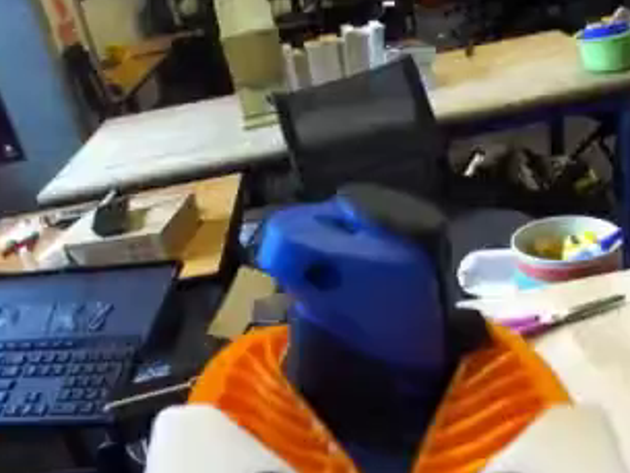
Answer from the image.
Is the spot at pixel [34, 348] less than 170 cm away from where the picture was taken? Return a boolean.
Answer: true
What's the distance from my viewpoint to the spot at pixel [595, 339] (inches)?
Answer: approx. 31.2 in
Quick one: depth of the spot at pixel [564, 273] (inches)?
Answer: approx. 38.7 in
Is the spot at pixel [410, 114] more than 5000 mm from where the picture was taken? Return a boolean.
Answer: false
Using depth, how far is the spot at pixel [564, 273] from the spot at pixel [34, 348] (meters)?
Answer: approx. 0.694 m
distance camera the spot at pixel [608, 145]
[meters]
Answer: approx. 2.965 m
